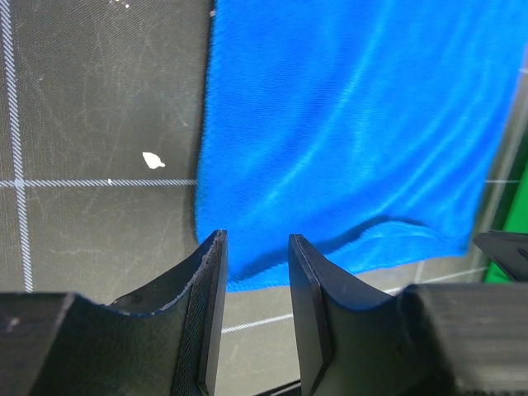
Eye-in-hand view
**Question:** distance from fingertips to the blue cloth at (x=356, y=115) in centimeters?
**Answer:** ~12.4 cm

